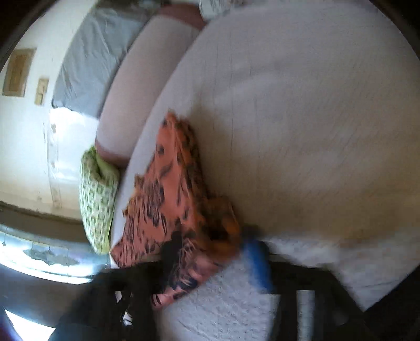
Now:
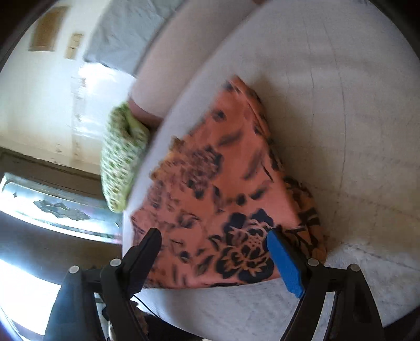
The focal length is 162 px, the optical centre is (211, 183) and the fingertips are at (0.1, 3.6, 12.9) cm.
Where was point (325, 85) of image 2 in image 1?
[243, 100]
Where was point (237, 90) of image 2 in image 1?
[169, 124]
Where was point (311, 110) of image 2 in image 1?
[232, 126]
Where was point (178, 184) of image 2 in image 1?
[143, 216]
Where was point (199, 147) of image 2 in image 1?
[152, 181]
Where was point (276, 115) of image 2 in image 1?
[205, 139]
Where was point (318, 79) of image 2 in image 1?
[237, 95]
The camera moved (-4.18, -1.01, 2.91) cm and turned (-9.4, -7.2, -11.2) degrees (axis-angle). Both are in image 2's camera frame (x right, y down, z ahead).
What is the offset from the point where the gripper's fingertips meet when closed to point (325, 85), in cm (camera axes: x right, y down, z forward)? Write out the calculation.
Match in image 1: (243, 100)
Lens distortion: too large to triangulate
Depth ≈ 11.1 cm
Right of the camera ≈ 11.6 cm
Down from the camera ≈ -9.9 cm
From the fingertips = (right, down, depth) − fingertips = (11.6, -9.9, 11.1) − (0.1, 3.6, 12.9) = (11.5, -13.5, -1.8) cm
Is that point where the fingertips would close? no
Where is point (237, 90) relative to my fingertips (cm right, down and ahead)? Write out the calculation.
Match in image 1: (169, 124)
Lens distortion: too large to triangulate
Depth ≈ 20.3 cm
Right of the camera ≈ 3.8 cm
Down from the camera ≈ -13.4 cm
From the fingertips = (right, down, depth) − fingertips = (3.8, -13.4, 20.3) − (0.1, 3.6, 12.9) = (3.7, -17.0, 7.4) cm
Is that point where the fingertips would close? no
